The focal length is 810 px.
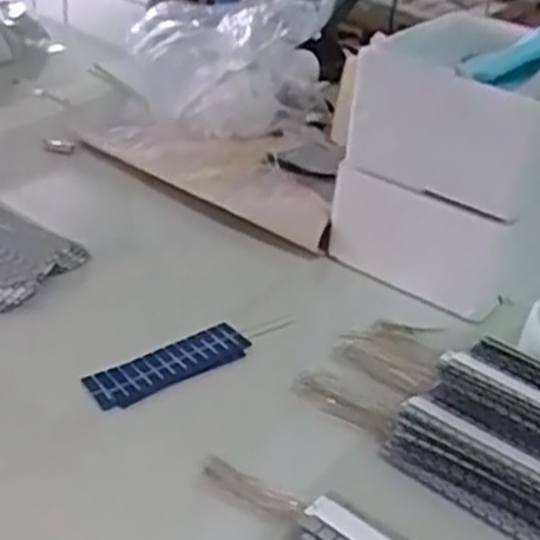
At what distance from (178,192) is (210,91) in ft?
0.682

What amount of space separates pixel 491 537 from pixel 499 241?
29.0cm

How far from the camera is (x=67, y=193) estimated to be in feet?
3.073

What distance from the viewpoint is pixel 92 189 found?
36.63 inches

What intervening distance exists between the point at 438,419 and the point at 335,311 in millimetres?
186

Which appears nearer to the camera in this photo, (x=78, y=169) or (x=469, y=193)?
(x=469, y=193)

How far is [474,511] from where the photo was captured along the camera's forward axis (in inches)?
21.03

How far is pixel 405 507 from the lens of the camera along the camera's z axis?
55.0 cm

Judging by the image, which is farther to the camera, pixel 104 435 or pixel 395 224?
pixel 395 224

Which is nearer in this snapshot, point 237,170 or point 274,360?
point 274,360

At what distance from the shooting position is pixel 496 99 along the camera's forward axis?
0.686 meters

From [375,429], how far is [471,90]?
0.302 m

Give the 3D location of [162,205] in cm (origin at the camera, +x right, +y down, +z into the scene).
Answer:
(-11.5, -6.8, 87.8)

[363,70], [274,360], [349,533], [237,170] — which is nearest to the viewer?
[349,533]

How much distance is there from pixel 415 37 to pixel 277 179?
0.694 feet

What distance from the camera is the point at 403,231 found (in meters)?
0.763

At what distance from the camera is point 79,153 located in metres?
0.959

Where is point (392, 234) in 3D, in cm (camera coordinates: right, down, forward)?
(11.5, -3.4, 77.1)

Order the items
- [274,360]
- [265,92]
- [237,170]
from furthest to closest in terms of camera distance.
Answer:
1. [265,92]
2. [237,170]
3. [274,360]

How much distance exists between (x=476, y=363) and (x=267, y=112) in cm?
55.2

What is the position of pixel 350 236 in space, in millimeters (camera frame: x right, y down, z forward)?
(79, -32, 793)

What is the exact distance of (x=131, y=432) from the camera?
0.602 metres

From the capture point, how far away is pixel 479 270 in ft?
2.411
